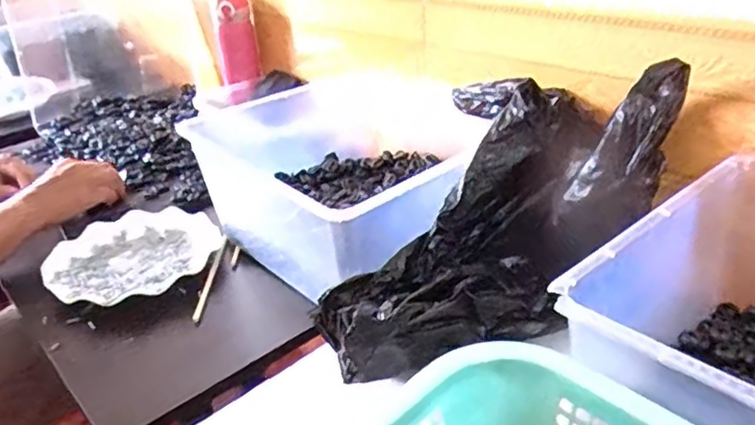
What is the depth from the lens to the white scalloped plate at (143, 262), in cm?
69.6
